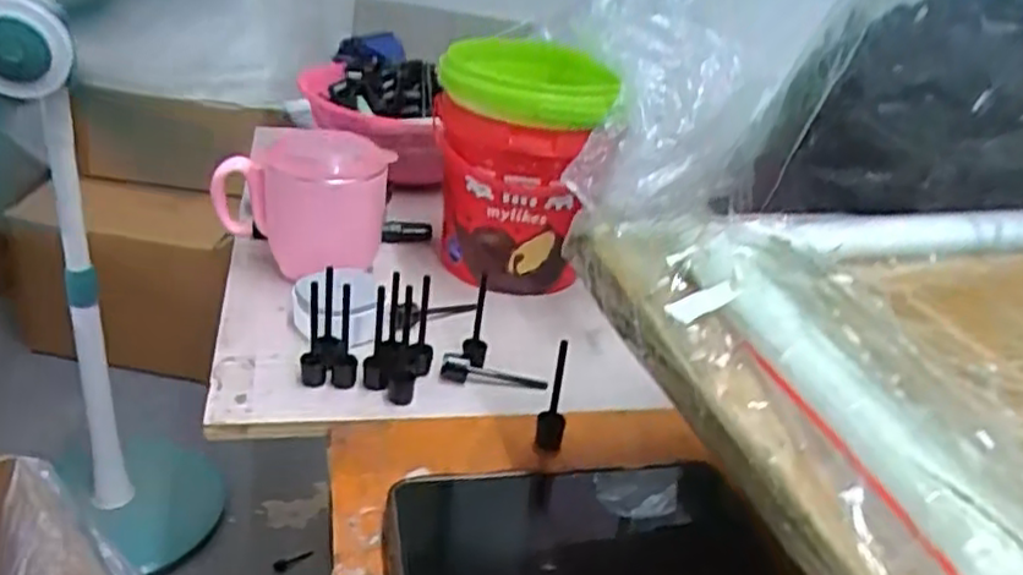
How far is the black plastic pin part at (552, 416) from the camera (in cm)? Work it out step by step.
Opposite edges: (561, 339), (548, 453)
Physical span: about 6.0 cm
Span in the image = sqrt((561 - 548)^2 + (453 - 339)^2) = 115 px
Focal length: about 800 px
Depth = focal length * physical span / span in the image = 800 * 6.0 / 115 = 41.7 cm
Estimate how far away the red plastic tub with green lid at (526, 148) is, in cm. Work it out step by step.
Opposite edges: (526, 39), (526, 295)
Physical span: about 18.4 cm
Span in the image = 295 - 39 = 256 px
Depth = focal length * physical span / span in the image = 800 * 18.4 / 256 = 57.5 cm
